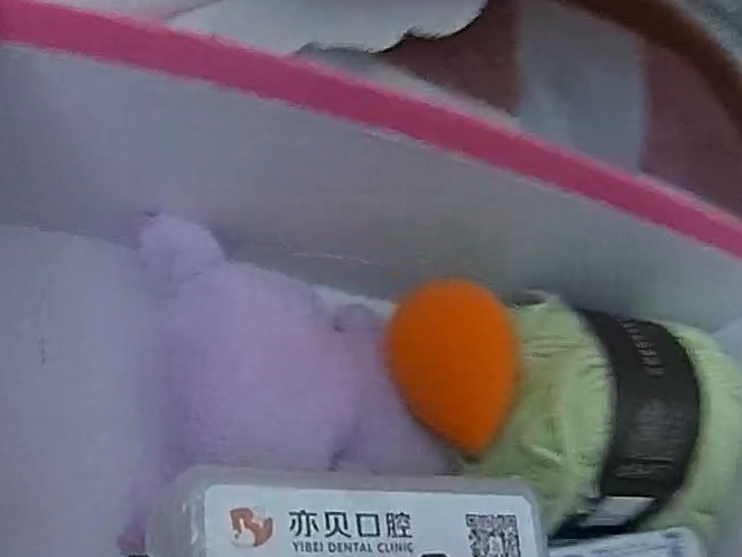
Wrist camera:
Suppose the camera were aimed squarely at the orange egg-shaped sponge. Which way, left or right, should it pan to center the purple plush?
Answer: Left.
If a robot sorting these two by position mixed up its rule and ordered them right-to-left instead of left-to-right, which comes first, the orange egg-shaped sponge or the purple plush?
Answer: The orange egg-shaped sponge.
